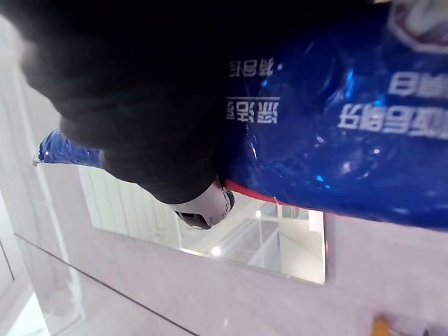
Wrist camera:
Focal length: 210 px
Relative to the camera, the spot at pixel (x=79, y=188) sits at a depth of 58 centimeters.
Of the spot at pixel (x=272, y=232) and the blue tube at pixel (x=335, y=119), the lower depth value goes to the blue tube at pixel (x=335, y=119).
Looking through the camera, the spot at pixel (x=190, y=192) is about 8 centimeters away.
